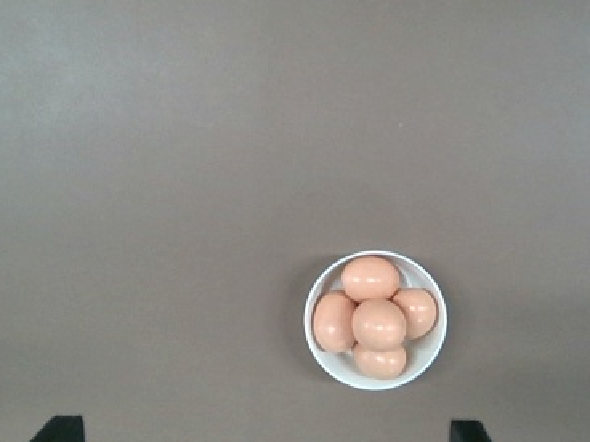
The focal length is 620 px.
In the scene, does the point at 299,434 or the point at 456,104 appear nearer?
the point at 456,104

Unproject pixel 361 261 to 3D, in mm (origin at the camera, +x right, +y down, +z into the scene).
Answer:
(56, 34, 517)

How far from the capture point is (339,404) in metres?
0.574

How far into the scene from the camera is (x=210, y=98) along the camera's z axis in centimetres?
55.2

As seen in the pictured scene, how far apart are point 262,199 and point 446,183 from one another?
165mm

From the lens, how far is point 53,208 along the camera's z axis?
571 mm

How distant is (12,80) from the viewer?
1.839 ft

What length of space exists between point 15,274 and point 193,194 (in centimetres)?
18.3

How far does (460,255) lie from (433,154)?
3.70 inches

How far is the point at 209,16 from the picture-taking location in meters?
0.545

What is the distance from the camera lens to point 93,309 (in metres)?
0.578

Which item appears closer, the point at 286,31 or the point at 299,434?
the point at 286,31

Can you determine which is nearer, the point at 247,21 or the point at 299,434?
the point at 247,21

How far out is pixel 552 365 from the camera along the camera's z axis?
1.836 ft

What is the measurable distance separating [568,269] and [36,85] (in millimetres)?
507

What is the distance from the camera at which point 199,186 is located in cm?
56.1

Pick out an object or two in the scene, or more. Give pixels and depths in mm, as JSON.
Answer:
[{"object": "topmost egg", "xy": [379, 324], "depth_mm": 486}]

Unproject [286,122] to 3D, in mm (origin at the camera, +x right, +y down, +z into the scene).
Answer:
(-7, -88, 551)
